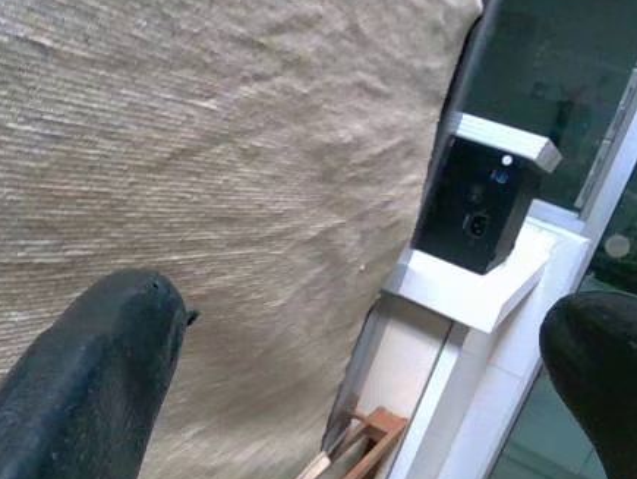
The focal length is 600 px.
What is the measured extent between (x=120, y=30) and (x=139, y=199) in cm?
4.3

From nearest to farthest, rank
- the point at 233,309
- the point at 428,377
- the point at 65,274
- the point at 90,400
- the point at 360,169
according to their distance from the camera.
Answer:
1. the point at 90,400
2. the point at 65,274
3. the point at 233,309
4. the point at 360,169
5. the point at 428,377

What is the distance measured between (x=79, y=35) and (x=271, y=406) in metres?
0.214

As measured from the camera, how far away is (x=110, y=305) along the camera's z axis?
0.251 ft

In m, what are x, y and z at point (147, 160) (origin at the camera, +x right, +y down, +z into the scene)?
(-0.045, -0.021, 0.154)

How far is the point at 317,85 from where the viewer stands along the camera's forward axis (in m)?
0.214

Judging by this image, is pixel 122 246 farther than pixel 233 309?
No

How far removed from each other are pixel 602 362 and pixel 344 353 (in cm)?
30.4

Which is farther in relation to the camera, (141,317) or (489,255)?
(489,255)

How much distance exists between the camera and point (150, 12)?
5.50 inches

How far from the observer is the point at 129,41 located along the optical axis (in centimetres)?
13.8

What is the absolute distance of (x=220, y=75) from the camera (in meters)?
0.167

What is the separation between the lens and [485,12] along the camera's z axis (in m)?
0.372

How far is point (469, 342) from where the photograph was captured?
2.135ft

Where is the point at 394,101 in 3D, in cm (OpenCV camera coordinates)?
(3.7, -6.7, 28.7)

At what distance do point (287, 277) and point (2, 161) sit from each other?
0.139 metres

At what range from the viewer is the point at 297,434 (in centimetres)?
35.5

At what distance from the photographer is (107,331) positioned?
0.230ft

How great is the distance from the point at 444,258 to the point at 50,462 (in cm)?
64.5

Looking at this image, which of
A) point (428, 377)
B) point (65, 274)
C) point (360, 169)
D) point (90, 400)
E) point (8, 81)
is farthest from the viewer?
point (428, 377)

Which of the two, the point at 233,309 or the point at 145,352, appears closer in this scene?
the point at 145,352

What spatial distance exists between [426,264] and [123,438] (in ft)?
1.885

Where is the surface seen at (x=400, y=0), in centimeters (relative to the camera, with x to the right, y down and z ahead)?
(3.5, -10.1, 25.1)
